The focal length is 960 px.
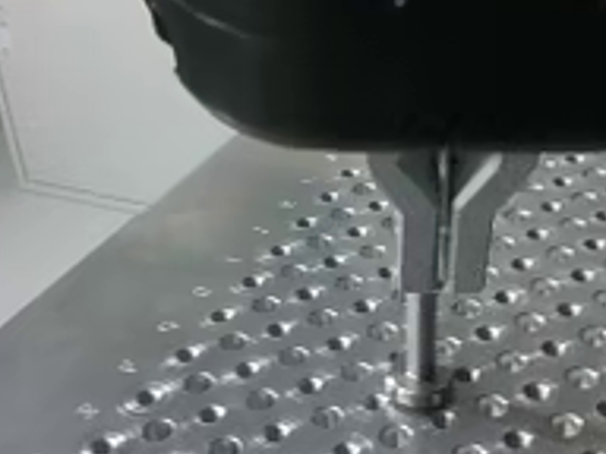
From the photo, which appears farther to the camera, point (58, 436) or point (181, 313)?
point (181, 313)

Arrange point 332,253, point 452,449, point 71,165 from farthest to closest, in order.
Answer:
1. point 71,165
2. point 332,253
3. point 452,449

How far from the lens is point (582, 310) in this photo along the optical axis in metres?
0.295

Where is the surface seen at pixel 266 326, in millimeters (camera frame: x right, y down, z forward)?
(-11, 31, 297)

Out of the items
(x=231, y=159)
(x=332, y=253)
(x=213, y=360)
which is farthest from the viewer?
(x=231, y=159)

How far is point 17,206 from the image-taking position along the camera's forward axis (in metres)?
1.838

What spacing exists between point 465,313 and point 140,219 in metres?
0.129

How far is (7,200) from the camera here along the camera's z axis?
1.865 m

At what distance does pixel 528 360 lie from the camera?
27.5 centimetres

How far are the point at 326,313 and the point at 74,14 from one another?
138.8cm

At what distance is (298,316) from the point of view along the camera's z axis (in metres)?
0.300

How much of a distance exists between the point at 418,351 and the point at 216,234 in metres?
0.112

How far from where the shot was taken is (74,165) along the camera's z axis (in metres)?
1.775

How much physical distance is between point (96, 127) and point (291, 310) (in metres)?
1.453

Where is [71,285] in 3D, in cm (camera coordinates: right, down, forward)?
(-7.6, 1.9, 32.4)

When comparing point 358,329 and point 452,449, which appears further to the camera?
point 358,329

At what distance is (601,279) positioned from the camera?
30.7 centimetres

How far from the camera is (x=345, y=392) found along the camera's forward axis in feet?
0.884

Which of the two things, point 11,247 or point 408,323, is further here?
point 11,247

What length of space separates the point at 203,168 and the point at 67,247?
1.363 metres

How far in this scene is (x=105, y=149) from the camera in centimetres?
171.7

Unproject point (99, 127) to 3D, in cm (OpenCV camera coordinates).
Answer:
(-35.3, -17.3, 169.6)
